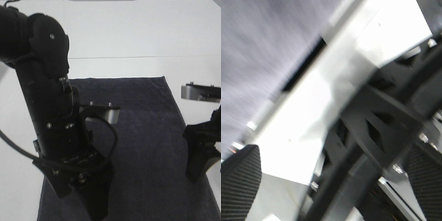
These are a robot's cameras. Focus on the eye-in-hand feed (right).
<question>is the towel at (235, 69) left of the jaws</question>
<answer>yes</answer>
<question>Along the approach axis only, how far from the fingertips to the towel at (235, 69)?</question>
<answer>3 inches</answer>
